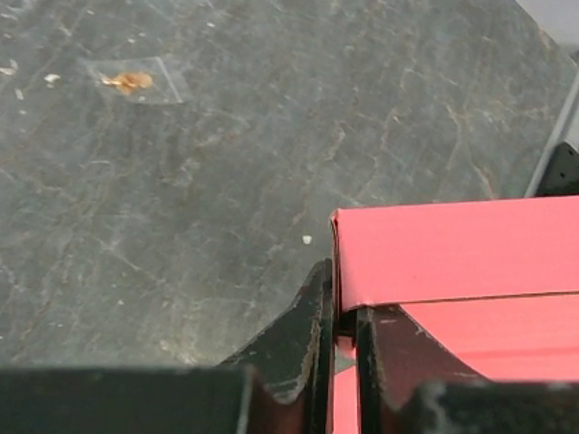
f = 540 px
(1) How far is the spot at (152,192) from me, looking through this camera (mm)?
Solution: Estimated at 370 mm.
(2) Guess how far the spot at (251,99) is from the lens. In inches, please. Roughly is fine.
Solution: Depth: 17 in.
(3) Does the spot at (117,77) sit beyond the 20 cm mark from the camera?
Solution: Yes
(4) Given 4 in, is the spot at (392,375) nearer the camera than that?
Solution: Yes
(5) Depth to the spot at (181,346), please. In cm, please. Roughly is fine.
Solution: 34 cm.
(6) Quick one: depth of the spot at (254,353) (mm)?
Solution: The camera is 85 mm from the spot at (254,353).
